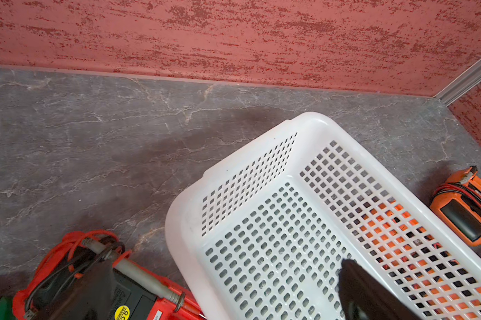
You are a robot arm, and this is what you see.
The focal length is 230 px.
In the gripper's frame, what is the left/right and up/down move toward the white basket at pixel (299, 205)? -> right by 11.5 cm and down by 15.6 cm
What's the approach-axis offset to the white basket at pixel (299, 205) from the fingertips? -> 21.5 cm
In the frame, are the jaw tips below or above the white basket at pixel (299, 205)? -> below
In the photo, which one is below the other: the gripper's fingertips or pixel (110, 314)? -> pixel (110, 314)
